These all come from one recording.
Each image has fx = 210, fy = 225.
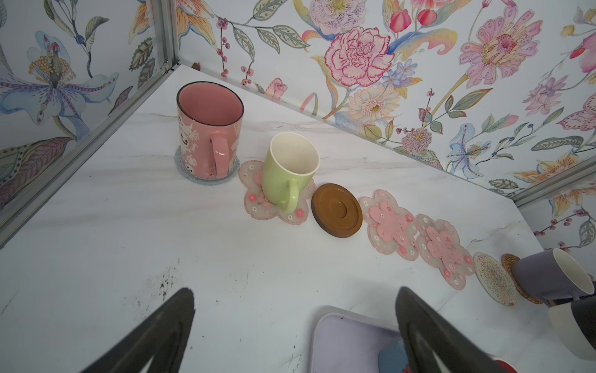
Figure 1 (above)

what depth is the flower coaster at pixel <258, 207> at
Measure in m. approximately 0.367 meters
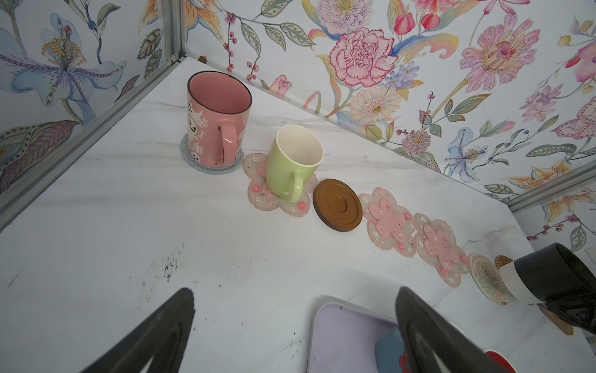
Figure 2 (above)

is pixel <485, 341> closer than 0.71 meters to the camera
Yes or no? yes
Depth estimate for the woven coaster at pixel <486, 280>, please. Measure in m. approximately 0.475 meters
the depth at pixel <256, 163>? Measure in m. approximately 0.411 meters
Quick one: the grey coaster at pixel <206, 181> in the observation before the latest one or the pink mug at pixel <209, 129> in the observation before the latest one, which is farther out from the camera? the grey coaster
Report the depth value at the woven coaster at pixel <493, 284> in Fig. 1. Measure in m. approximately 0.458 meters
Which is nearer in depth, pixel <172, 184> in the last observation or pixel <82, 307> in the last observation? pixel <82, 307> in the last observation
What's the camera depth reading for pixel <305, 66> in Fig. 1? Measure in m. approximately 0.533 meters
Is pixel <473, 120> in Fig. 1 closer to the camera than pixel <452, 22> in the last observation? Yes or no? no
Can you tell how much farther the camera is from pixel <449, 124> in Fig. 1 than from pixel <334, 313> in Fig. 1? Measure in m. approximately 0.305 meters
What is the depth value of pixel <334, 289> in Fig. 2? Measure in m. approximately 0.334 meters
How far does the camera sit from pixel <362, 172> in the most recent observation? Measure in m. approximately 0.525 meters
